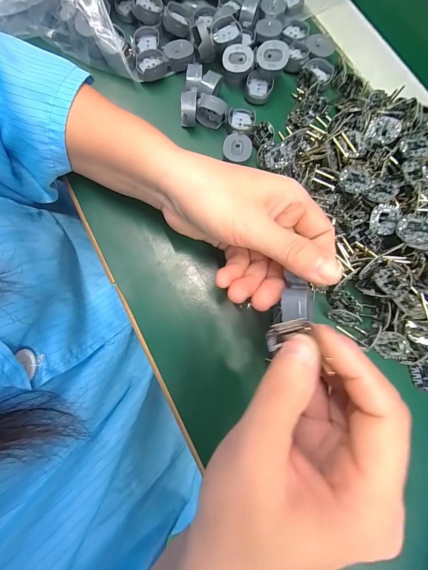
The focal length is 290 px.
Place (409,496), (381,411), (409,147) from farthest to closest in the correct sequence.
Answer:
(409,496)
(409,147)
(381,411)

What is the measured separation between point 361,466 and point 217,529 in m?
0.06

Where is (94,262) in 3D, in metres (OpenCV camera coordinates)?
(-0.124, -0.026, 0.284)

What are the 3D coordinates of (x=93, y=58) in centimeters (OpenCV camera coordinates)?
(-12.2, -22.9, 24.7)

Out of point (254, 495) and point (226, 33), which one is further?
point (226, 33)

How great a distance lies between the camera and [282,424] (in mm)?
130

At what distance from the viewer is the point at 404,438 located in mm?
117

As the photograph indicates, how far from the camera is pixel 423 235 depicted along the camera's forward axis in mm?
217

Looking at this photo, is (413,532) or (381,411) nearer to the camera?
(381,411)

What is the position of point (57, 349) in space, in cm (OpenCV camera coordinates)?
(-10.8, 4.1, 19.7)

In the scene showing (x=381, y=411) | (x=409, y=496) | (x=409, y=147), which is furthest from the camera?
(x=409, y=496)

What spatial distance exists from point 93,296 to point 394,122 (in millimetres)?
299

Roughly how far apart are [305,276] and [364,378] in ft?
0.17

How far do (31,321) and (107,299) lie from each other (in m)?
0.10

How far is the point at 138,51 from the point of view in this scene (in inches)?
9.38

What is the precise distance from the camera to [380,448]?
0.12 m

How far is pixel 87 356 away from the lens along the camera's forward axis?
0.22 meters

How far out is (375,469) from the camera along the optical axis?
0.12m

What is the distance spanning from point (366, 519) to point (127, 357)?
0.19 metres

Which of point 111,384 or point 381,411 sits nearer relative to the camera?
point 381,411

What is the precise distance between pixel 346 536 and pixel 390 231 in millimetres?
194

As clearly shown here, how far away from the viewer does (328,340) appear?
133mm

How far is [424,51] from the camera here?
0.74 m
